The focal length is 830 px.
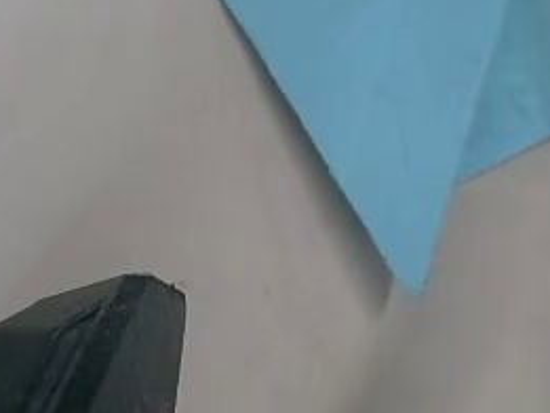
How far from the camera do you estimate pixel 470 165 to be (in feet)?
0.674

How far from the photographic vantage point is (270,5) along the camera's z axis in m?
0.208

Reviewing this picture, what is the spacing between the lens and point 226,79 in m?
0.198

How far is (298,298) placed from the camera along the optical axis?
181mm

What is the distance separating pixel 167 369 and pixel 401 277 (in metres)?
0.090

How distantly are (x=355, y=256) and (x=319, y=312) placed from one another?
16 millimetres

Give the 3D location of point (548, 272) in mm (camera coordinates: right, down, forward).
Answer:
(68, 16, 199)

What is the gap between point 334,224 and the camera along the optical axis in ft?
0.623

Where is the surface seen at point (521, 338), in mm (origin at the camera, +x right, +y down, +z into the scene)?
(58, 31, 190)

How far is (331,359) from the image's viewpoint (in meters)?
0.178

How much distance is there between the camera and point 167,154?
18.5 centimetres

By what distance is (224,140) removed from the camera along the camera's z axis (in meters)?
0.191

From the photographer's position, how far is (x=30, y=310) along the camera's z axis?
85 millimetres

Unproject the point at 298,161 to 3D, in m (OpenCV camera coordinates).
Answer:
(0.006, -0.010, 0.194)
